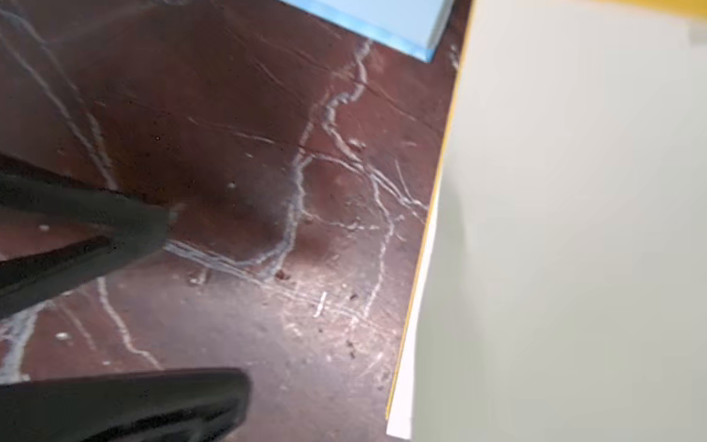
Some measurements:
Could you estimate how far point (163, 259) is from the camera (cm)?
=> 20.0 cm.
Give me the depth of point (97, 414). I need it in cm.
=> 11.8 cm.
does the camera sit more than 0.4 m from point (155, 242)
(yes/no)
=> No.
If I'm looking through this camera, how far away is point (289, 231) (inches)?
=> 7.5 in.
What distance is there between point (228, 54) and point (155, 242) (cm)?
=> 5.8 cm.
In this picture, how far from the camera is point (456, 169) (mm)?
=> 164 mm.
